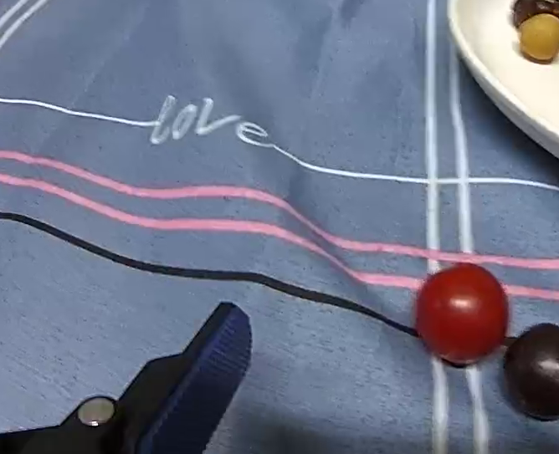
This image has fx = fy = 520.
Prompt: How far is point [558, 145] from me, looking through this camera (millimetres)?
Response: 182 millimeters

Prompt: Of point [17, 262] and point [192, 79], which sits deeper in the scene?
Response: point [192, 79]

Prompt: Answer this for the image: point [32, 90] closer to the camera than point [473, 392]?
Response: no

